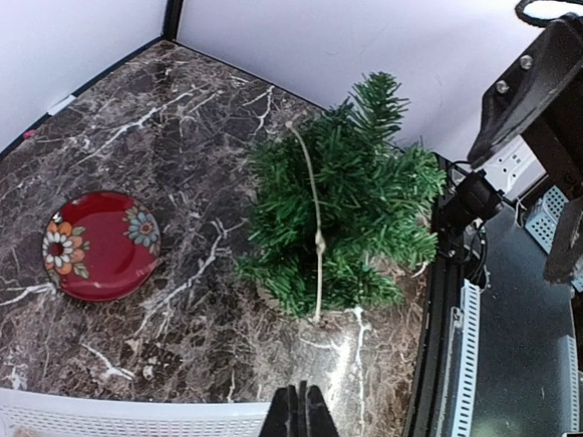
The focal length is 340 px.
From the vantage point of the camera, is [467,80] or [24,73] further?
[467,80]

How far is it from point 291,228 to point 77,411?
0.235 meters

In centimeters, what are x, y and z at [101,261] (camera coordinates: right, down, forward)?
(-23.4, 5.3, 38.0)

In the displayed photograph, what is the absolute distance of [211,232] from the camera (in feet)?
1.530

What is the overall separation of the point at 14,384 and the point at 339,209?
0.392m

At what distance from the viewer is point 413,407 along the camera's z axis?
40.9 centimetres

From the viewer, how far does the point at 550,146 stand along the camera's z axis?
14.0cm

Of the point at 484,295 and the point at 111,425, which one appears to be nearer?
the point at 111,425

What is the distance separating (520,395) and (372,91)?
587 mm

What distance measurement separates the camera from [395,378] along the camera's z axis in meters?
0.428

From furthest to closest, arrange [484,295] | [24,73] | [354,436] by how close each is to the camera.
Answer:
1. [484,295]
2. [24,73]
3. [354,436]

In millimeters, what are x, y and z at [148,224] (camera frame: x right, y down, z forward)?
(-187, 7, 423)

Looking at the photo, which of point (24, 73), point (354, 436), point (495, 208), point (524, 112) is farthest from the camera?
point (495, 208)

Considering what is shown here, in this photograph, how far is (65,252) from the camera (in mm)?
366

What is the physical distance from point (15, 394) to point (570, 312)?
104.2 centimetres

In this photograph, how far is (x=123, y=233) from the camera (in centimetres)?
41.0

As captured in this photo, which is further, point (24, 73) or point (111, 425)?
point (24, 73)

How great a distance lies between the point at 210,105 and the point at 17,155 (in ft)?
1.174

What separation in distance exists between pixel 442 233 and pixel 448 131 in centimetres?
27.7

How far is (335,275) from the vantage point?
0.268m

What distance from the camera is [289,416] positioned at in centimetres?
8.1

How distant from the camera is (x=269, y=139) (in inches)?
24.18

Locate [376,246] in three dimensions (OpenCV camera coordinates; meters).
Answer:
(0.064, 0.021, 0.251)
